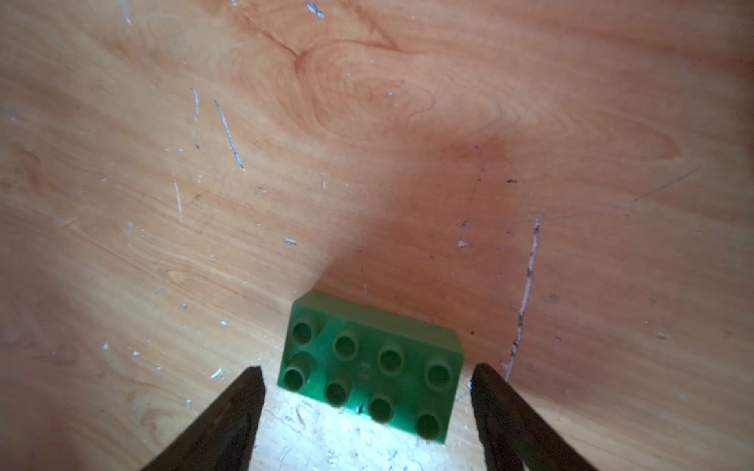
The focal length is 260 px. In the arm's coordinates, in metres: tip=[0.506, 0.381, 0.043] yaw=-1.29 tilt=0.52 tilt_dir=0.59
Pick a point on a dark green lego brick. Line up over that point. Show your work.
Dark green lego brick: at (375, 362)
Spot straight below the gripper: (371, 380)
Gap right in the picture ≈ 0.002 m
Gap up in the picture ≈ 0.007 m
Picture right, in the arm's axes = (cos(yaw), sin(yaw)) = (cos(-1.29), sin(-1.29)) = (0.277, -0.961)
Picture up, in the arm's axes = (-sin(yaw), cos(yaw)) = (0.961, 0.277)
Move = gap right · picture right + gap up · picture up = 0.002 · (0.277, -0.961) + 0.007 · (0.961, 0.277) = (0.007, 0.000) m
Goal = tip + move = (0.506, 0.381) + (0.007, 0.000) = (0.513, 0.381) m
Distance to move = √(0.007² + 0.000²) = 0.007 m
Lined up before the move (within 0.02 m)? 0.007 < 0.02, so yes
